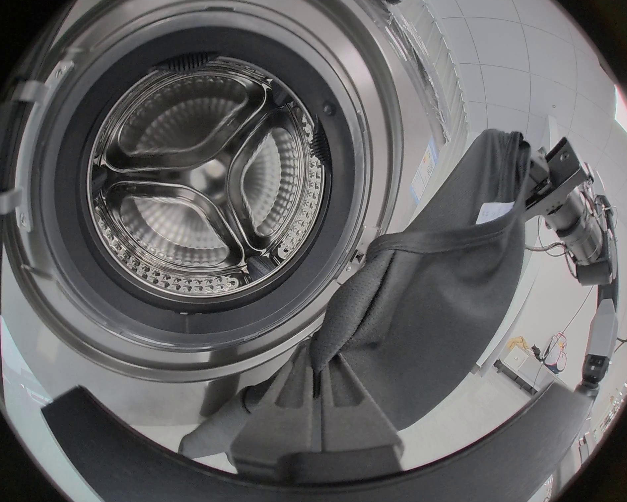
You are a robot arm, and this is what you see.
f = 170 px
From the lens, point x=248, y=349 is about 21 centimeters away.
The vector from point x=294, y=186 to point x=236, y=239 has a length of 22 centimeters.
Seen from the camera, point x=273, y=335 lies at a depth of 23 centimeters.
